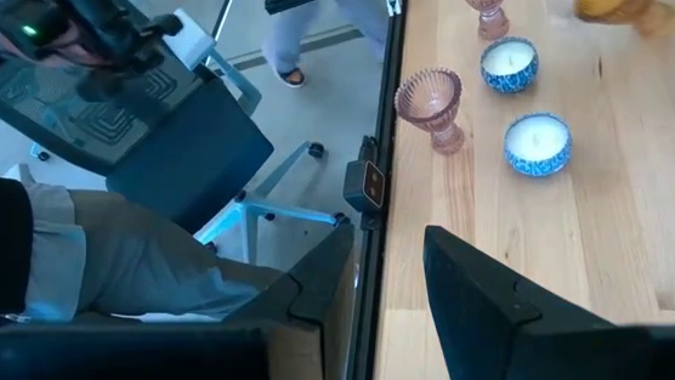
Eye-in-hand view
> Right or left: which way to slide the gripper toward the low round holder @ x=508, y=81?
right
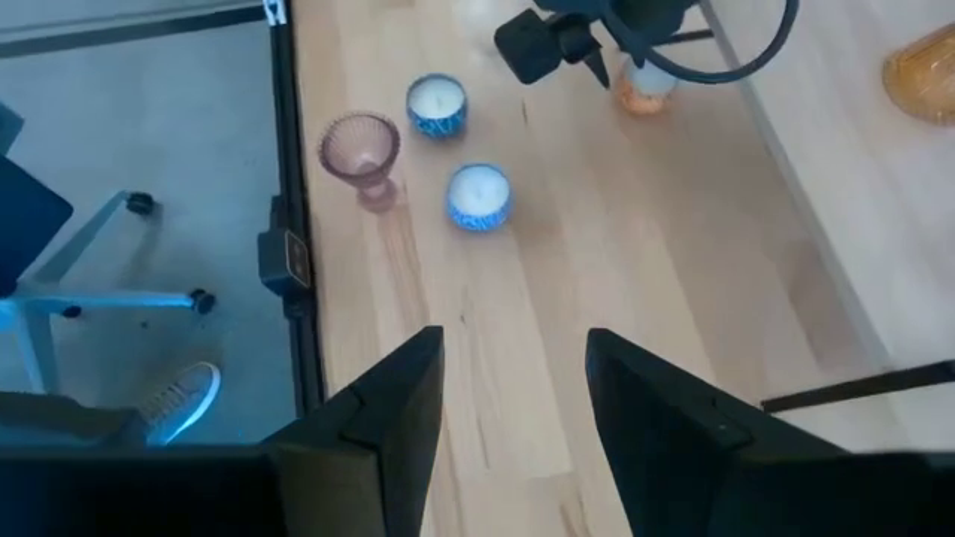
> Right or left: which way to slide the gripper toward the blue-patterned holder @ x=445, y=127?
left
